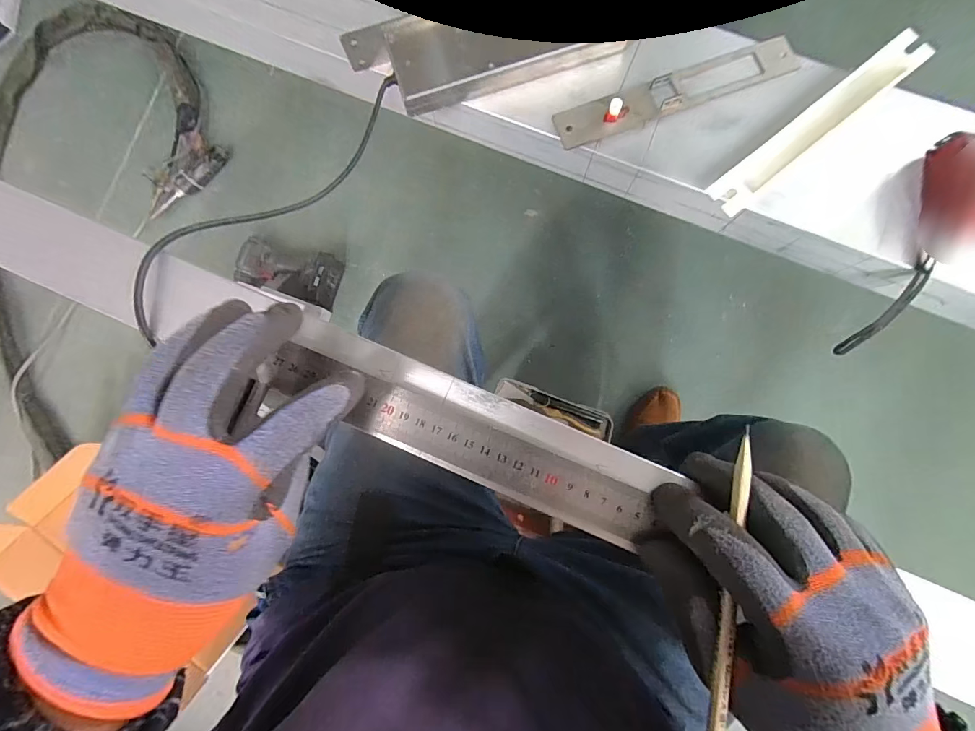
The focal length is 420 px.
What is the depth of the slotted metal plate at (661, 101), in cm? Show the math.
Edges: (557, 135), (792, 50)
Physical span: about 21.5 cm
Span in the image = sqrt((792 - 557)^2 + (135 - 50)^2) = 250 px
Depth = focal length * physical span / span in the image = 420 * 21.5 / 250 = 36.1 cm
